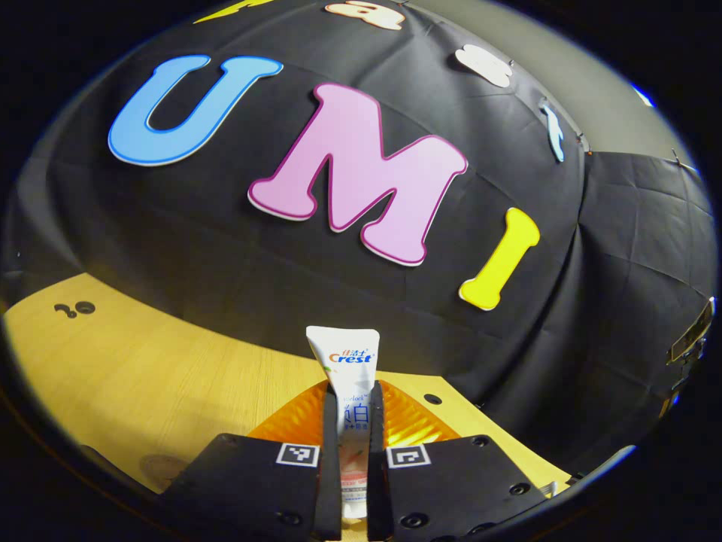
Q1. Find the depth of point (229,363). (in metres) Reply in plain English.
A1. Point (229,363) is at a depth of 0.38 m.

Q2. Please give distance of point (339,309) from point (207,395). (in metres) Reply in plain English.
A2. The straight-line distance between point (339,309) and point (207,395) is 0.32 m.

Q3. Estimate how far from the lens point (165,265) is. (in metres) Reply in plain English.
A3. From where the picture was taken, point (165,265) is about 0.37 m away.

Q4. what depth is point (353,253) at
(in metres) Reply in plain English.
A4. The distance between the camera and point (353,253) comes out to 0.46 m.

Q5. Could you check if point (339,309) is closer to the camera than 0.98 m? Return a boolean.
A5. True

